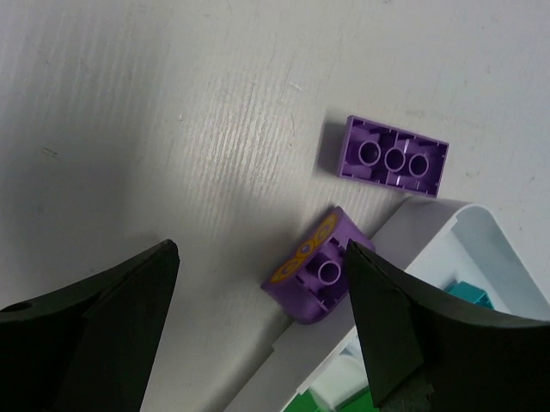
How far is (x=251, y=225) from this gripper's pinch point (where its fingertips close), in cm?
3.5

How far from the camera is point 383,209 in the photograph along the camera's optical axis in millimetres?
205

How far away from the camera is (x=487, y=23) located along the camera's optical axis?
8.23 inches

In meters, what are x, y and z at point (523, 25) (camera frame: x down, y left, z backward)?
(-0.121, -0.162, -0.217)

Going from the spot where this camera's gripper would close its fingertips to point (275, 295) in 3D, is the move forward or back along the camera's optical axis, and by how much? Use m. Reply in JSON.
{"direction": "forward", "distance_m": 0.029}

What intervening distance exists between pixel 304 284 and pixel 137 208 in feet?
0.302

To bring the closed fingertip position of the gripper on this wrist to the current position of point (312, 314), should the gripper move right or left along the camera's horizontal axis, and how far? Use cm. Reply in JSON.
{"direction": "right", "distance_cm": 2.6}

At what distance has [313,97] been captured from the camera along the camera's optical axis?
182 millimetres

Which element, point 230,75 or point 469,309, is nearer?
point 469,309

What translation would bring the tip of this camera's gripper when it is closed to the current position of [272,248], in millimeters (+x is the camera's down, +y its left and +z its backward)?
(4, -5, -39)

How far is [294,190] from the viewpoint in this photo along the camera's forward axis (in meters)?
0.187

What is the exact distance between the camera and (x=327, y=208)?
0.639 ft

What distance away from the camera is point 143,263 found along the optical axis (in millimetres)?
113

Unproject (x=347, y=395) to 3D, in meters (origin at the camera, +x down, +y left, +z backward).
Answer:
(0.118, -0.046, -0.213)

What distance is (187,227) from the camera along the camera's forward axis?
173mm

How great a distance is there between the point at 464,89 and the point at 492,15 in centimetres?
4.9

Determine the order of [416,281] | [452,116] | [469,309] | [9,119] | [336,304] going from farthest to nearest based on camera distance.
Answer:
1. [452,116]
2. [336,304]
3. [9,119]
4. [416,281]
5. [469,309]

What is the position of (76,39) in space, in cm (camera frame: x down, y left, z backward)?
(-7.5, 8.8, -14.6)

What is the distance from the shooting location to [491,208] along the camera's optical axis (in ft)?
0.762

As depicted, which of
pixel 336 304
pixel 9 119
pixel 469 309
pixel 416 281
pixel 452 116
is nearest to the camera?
pixel 469 309

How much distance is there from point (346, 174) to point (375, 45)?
79mm

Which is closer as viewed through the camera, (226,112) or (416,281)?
(416,281)

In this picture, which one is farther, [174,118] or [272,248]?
[272,248]

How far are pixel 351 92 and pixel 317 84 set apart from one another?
0.070 feet

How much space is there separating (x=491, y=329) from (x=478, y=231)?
0.169 meters

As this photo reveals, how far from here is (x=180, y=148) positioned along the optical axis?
0.166 metres

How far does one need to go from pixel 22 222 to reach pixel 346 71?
0.584ft
